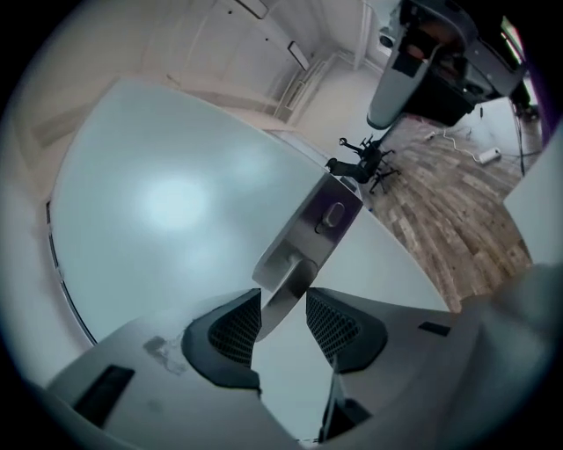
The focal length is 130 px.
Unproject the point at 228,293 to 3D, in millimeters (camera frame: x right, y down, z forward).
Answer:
(-85, 105, 180)

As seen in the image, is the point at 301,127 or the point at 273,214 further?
the point at 301,127

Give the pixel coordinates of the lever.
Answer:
(295, 272)

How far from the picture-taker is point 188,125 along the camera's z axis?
0.188 meters

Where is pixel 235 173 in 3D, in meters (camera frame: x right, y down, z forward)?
(-0.077, -0.080, 0.194)

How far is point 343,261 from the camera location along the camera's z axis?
0.208m

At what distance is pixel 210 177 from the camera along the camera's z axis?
0.190 m

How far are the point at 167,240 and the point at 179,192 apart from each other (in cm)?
8.3

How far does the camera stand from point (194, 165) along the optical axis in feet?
0.616

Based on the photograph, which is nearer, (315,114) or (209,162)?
(209,162)

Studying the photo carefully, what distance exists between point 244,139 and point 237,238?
16.6 centimetres

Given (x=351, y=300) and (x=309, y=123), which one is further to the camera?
(x=309, y=123)

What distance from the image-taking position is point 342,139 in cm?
255.9

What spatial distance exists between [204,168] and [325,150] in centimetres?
438.1

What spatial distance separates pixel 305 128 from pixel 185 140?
15.627 feet

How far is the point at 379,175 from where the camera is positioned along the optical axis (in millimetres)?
1982

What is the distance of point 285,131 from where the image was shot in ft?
10.476

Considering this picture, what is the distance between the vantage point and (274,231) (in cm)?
19.4
